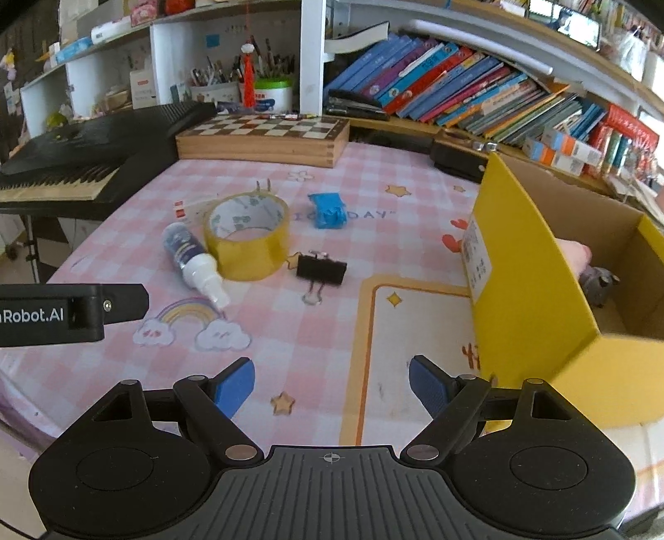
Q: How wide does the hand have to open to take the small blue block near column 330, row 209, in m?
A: approx. 0.032 m
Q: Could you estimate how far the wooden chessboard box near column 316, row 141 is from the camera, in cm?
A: approx. 42.6 cm
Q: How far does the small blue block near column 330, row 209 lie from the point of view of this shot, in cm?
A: approx. 32.6 cm
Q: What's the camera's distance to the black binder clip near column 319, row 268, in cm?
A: approx. 27.3 cm
